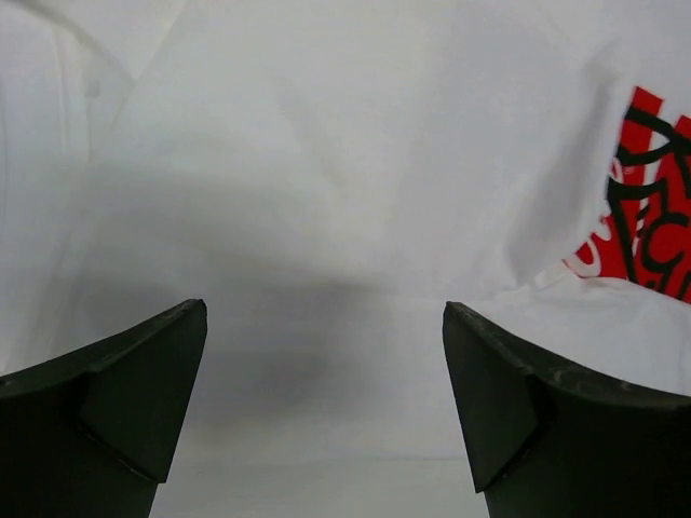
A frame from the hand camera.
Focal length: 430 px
What depth would a depth sensor at the camera report for pixel (x=648, y=48)? Answer: 8.5 in
Could you estimate how far pixel (x=103, y=112) is from the camera? Answer: 6.3 in
Give me the depth of pixel (x=401, y=149). Answer: 7.6 in
distance camera pixel (x=316, y=51) Answer: 6.8 in
